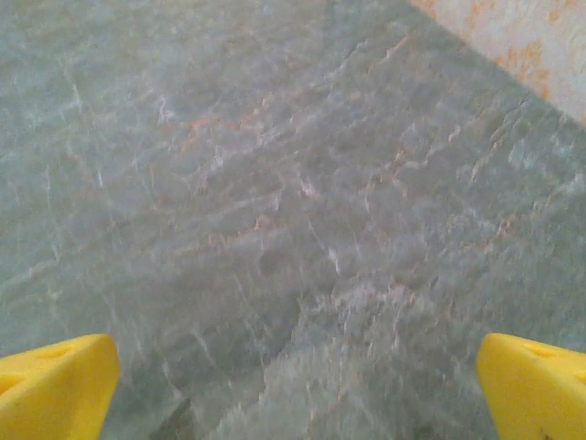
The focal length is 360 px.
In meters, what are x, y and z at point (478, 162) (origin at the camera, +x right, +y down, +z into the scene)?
(0.097, -0.029, 0.190)

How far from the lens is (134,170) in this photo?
0.19 m

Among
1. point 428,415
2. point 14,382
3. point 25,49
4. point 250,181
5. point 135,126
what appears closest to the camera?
point 14,382

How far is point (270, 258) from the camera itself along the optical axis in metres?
0.15

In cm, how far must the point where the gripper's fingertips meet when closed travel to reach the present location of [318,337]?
4.2

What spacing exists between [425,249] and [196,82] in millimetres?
178

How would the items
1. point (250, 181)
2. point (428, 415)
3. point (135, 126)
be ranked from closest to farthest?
point (428, 415), point (250, 181), point (135, 126)

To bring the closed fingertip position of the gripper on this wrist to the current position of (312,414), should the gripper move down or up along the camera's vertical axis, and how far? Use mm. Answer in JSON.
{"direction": "down", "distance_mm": 31}

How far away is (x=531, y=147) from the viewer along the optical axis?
19.6cm

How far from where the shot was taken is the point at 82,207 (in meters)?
0.17

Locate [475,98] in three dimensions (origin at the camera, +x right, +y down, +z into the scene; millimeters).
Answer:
(113, -74, 223)

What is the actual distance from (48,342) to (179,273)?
0.05 m

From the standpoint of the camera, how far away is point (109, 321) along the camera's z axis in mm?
138

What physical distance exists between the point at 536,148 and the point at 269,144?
14.7cm

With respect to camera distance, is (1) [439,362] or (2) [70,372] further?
(1) [439,362]

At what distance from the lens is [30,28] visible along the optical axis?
0.922 feet

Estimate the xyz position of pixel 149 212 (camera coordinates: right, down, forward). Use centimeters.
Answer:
(-7.0, -0.2, 17.0)

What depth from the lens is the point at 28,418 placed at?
65 millimetres

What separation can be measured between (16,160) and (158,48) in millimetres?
128

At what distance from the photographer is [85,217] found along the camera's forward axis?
0.17 metres

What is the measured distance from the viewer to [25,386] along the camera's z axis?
0.215ft

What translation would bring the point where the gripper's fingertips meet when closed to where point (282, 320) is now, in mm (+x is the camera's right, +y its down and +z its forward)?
(-6, 5, 45)

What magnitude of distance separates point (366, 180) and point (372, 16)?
0.607 feet

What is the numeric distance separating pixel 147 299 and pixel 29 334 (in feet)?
0.14

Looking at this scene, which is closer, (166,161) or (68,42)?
(166,161)

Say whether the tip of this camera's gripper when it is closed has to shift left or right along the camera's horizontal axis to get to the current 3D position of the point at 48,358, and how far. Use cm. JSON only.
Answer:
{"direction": "left", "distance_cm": 5.5}

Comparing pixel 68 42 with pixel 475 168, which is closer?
pixel 475 168
